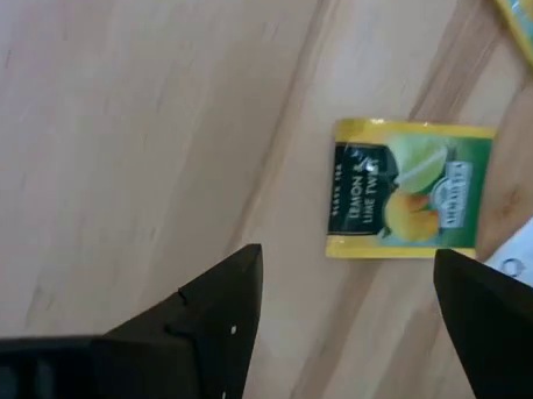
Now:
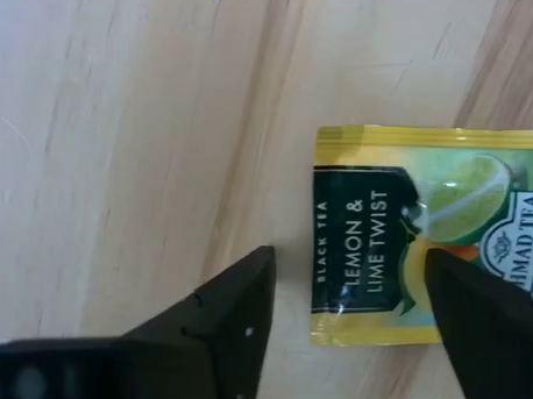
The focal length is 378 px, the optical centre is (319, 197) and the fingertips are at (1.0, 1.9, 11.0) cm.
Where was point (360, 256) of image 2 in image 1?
[360, 199]
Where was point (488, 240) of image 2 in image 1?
[435, 190]
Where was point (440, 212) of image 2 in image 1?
[409, 173]
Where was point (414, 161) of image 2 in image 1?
[394, 141]
